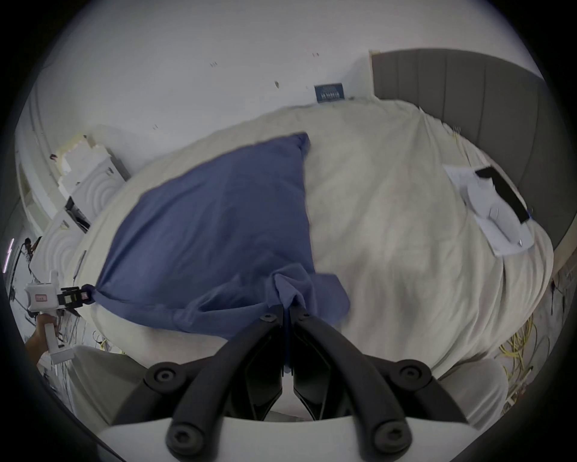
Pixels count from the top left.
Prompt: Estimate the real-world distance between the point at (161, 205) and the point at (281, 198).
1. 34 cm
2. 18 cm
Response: 1

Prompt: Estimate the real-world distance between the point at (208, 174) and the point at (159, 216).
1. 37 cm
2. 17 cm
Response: 2

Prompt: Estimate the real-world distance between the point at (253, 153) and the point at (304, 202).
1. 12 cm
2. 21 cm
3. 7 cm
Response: 2

